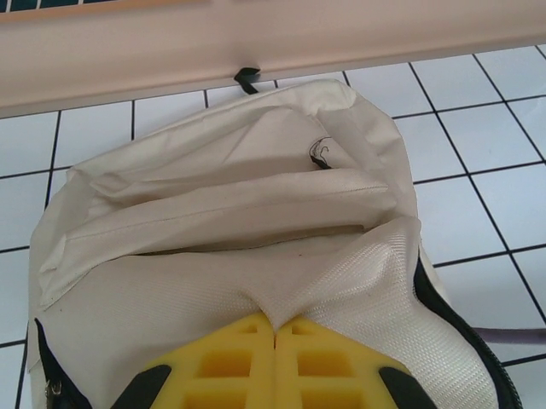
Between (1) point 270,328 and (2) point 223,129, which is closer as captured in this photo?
(1) point 270,328

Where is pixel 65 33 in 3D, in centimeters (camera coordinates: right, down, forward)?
(-25.1, -21.0, 40.6)

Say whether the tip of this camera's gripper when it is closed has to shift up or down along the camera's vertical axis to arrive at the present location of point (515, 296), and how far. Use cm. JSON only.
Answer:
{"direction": "down", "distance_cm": 5.6}

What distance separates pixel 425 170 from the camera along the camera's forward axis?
406mm

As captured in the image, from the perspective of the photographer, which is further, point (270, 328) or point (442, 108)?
point (442, 108)

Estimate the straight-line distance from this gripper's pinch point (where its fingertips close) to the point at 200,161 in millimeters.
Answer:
278

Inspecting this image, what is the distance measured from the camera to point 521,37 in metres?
0.514

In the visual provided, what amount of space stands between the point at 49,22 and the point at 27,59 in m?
0.065

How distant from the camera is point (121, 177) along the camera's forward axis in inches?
13.70

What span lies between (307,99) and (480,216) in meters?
0.237

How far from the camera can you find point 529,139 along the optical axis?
425mm

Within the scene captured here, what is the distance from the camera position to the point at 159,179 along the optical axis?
34.7 cm

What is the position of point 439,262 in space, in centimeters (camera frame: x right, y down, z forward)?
(17.7, 5.9, 35.3)

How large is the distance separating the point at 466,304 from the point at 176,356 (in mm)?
347

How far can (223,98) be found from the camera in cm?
46.2

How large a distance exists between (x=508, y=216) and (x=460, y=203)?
0.054m

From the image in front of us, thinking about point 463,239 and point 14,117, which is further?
point 14,117

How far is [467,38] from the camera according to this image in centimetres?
50.7

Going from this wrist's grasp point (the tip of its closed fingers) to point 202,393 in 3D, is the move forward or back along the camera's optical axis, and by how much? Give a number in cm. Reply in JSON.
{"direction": "back", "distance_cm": 3.4}

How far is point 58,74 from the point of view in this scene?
44.9cm

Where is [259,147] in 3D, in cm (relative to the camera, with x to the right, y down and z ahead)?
(-1.2, -6.1, 35.0)

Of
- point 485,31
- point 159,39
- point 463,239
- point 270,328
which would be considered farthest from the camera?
point 485,31

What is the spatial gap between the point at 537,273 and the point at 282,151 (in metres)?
0.293

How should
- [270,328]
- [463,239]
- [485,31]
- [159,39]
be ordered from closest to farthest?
[270,328], [463,239], [159,39], [485,31]

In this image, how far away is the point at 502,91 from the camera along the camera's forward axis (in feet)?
1.519

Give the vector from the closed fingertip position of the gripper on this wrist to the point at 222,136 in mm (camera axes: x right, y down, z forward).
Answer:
(-54, -109, 267)

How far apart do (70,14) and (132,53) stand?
7.7 centimetres
